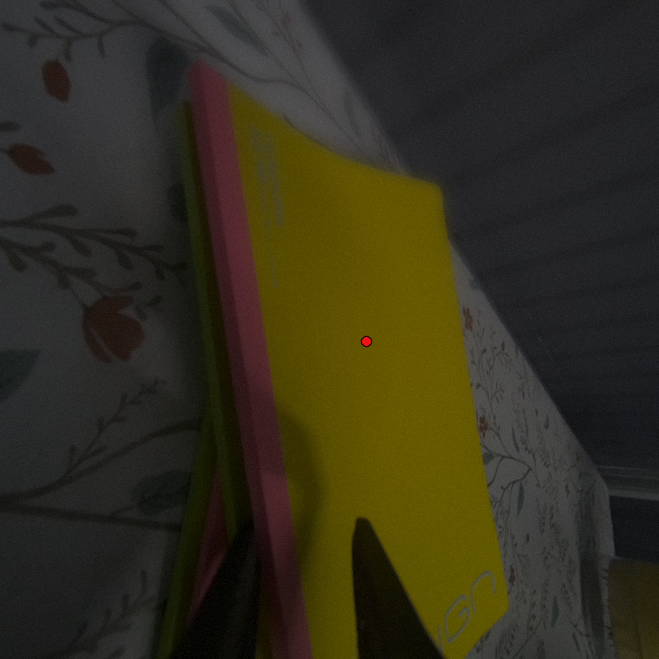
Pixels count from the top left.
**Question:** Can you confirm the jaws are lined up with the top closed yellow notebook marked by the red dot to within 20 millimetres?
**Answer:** No

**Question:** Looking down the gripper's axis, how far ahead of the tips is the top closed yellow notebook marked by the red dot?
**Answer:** 60 millimetres

